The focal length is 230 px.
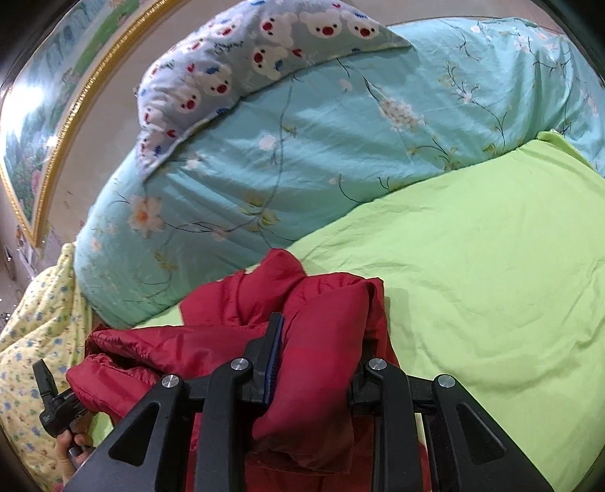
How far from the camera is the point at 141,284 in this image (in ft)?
1.669

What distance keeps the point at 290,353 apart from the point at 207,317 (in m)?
0.363

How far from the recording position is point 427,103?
31.8 centimetres

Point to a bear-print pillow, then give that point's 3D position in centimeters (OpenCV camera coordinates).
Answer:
(246, 64), at (-10.9, -35.0, 30.0)

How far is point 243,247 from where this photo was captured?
46.4cm

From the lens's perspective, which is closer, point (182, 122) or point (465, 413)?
point (465, 413)

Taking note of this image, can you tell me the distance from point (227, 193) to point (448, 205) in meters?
0.382

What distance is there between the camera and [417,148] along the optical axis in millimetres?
355

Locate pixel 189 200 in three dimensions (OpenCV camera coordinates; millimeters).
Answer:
(-228, -113, 401)

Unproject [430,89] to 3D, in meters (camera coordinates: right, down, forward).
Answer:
(0.231, -0.317, 0.306)

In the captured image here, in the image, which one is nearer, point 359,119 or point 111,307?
point 359,119

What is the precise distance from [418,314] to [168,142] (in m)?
0.505

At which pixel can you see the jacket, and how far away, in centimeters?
(325, 322), 9.6 centimeters

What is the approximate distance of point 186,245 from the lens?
17.75 inches

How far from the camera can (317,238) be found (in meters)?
0.419

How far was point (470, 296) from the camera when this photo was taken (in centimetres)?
21.1

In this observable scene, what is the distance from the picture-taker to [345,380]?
0.078 m

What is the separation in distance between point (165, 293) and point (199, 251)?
0.189 meters

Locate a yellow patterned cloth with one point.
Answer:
(42, 322)

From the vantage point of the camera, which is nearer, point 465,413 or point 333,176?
point 465,413
